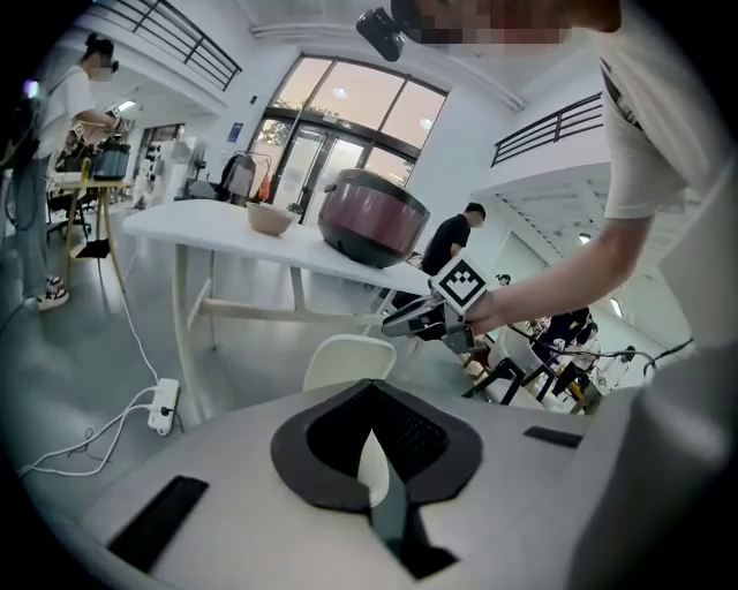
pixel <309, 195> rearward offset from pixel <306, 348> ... 6.6 feet
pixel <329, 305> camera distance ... 5.9 feet
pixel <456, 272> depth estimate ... 0.8 feet
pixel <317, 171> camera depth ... 9.7 feet
